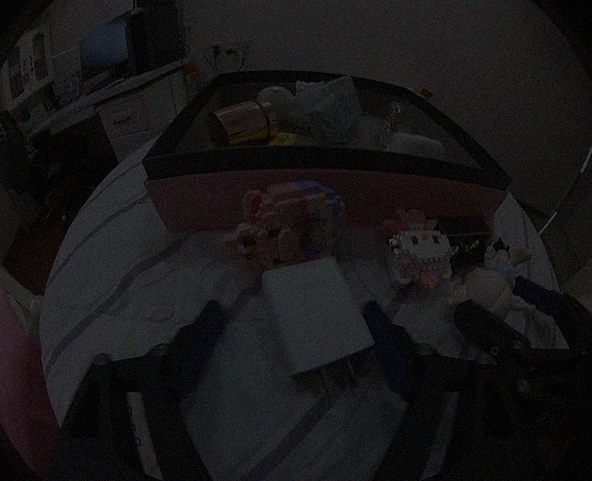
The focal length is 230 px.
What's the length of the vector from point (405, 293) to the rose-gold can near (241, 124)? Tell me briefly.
I'd say 17.4 cm.
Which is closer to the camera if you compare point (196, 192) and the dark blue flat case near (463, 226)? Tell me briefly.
Point (196, 192) is nearer the lens.
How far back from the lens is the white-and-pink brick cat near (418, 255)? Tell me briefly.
Its depth is about 11.2 cm.
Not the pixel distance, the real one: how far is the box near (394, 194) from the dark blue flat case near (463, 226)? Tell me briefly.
Close to 7.5 cm.
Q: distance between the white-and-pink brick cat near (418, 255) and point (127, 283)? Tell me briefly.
Around 17.2 cm.
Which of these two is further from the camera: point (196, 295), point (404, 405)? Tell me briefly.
That would be point (196, 295).
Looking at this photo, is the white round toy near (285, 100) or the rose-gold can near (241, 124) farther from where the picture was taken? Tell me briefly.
The white round toy, by depth.
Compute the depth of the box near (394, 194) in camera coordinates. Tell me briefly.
Maybe 13.0 cm.
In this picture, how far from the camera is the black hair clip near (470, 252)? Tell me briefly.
Maybe 13.2 cm.
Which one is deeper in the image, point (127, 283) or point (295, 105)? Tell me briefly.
Point (295, 105) is deeper.
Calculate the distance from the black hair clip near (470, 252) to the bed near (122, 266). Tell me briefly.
Straight line: 24.5 cm.
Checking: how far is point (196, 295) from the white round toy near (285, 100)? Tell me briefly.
Looks like 20.3 cm.
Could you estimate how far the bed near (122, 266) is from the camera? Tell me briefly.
Looks like 11.9 cm.
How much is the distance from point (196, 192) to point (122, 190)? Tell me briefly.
11.5 cm or so.
